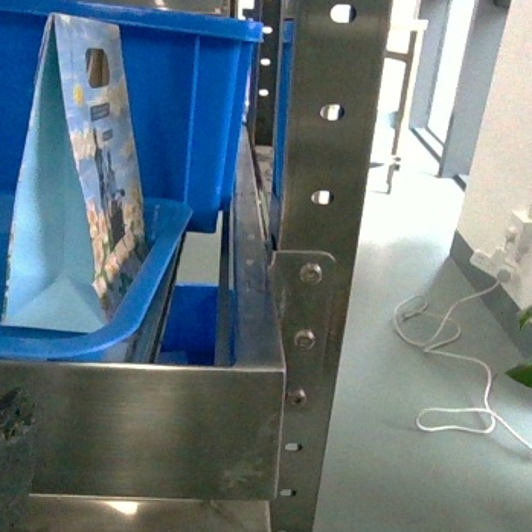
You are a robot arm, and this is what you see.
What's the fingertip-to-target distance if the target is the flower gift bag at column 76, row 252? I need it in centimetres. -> 22.4 centimetres
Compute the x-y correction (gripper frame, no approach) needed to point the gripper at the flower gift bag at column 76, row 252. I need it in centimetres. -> 9.2 centimetres left, 7.3 centimetres down
